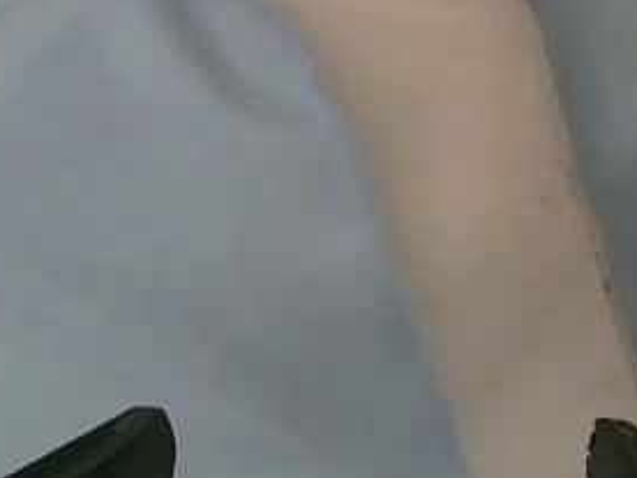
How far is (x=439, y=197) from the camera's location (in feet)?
1.276

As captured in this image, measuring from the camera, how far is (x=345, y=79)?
1.299ft

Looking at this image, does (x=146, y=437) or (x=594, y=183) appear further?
(x=594, y=183)

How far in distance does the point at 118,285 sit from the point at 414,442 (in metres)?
0.143

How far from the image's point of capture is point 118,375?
399 mm

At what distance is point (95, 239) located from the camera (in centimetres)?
40.2

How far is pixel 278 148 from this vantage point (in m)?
0.392

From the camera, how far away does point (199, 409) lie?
390mm

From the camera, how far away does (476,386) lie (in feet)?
1.250

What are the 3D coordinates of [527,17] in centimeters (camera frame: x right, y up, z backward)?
(9.2, 9.7, -40.4)

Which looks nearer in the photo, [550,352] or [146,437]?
[146,437]

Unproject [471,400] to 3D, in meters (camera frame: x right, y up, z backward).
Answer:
(0.066, -0.069, -0.380)

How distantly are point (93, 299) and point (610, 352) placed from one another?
0.741 feet

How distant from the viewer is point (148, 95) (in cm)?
40.3

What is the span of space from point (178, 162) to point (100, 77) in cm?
5.0

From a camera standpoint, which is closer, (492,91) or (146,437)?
(146,437)

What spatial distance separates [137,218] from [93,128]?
4.4 centimetres

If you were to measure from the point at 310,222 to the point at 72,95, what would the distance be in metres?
0.117

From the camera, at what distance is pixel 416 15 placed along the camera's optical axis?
404 millimetres

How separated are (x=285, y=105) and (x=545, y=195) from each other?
11.8 centimetres

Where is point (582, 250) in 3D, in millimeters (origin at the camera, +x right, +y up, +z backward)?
(116, -5, -390)
